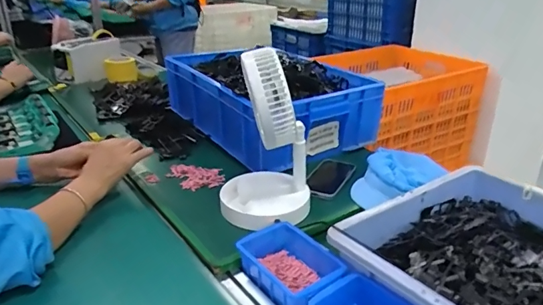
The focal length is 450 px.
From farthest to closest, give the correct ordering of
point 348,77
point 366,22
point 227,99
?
point 366,22, point 348,77, point 227,99

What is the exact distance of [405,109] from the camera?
51.74 inches

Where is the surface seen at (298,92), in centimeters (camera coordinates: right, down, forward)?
(5.4, -11.9, 88.6)

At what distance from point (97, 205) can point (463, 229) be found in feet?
2.066

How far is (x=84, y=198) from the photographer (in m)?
0.764

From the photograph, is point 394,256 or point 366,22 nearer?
point 394,256

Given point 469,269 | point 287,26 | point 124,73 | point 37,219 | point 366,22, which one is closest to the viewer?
point 469,269

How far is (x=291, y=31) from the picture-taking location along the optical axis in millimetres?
2071

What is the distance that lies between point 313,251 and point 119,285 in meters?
0.321

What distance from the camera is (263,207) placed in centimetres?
76.8

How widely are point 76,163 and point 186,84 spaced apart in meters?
0.320

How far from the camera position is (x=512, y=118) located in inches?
70.51

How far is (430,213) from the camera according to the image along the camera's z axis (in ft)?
2.346

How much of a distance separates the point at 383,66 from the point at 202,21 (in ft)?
3.436

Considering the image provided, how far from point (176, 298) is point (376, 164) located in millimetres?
432

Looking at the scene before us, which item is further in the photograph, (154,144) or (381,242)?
(154,144)

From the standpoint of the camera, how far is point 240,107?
0.848 metres

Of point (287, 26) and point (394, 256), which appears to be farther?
point (287, 26)

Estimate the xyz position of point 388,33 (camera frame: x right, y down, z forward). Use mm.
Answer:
(449, -457, 1704)

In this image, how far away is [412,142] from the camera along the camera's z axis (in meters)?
1.392

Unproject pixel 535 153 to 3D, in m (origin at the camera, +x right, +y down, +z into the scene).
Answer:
(1.092, 0.004, 1.838)

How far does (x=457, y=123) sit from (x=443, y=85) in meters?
0.190

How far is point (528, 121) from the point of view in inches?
70.13
